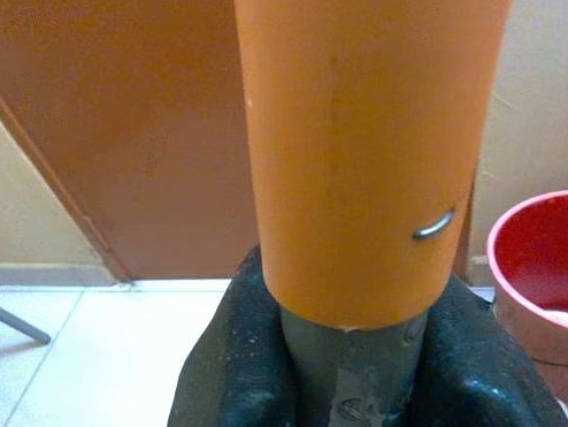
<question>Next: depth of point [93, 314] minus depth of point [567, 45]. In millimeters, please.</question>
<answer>511 millimetres.</answer>
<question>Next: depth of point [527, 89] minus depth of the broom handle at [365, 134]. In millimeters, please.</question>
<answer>603 millimetres.</answer>
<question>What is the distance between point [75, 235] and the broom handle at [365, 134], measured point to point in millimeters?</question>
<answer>1134 millimetres.</answer>
